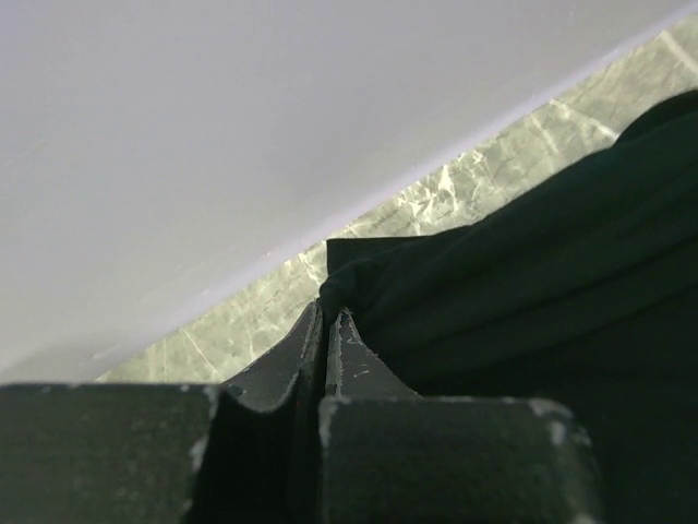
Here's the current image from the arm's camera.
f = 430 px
the black t-shirt at column 524, row 295 depth estimate: 0.194m
sensor-to-point at column 75, row 52 distance: 0.140m
range to the point at column 553, row 44: 0.256m
the point at column 654, row 271 depth (from camera): 0.197m
the point at column 471, row 96 vs the point at column 295, row 37 nearer: The point at column 295, row 37
